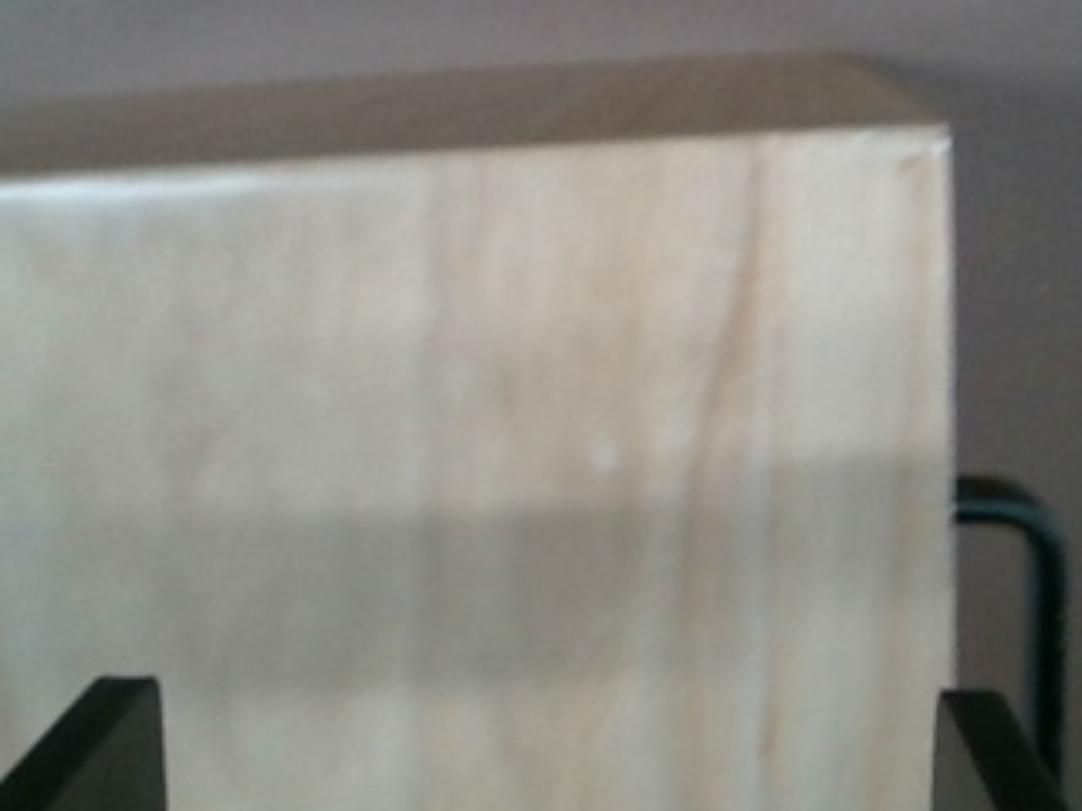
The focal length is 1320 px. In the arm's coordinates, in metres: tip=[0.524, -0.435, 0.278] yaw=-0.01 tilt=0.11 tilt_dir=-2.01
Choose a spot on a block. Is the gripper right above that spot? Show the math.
Block: at (475, 424)
Spot straight below the gripper: (594, 533)
Offset right in the image ≈ -0.020 m
Offset up in the image ≈ 0.021 m
Image right, in the arm's axes = (cos(yaw), sin(yaw)) = (cos(-0.01), sin(-0.01)) = (1.000, -0.010)
Image up, in the arm's axes = (-sin(yaw), cos(yaw)) = (0.010, 1.000)
Move = offset right · image right + offset up · image up = -0.020 · (1.000, -0.010) + 0.021 · (0.010, 1.000) = (-0.020, 0.021) m
Goal = tip + move = (0.524, -0.435) + (-0.020, 0.021) = (0.504, -0.414) m
Distance to move = √((-0.020)² + 0.021²) = 0.029 m
Lined up (within 0.02 m)? 0.029 ≥ 0.02, so no
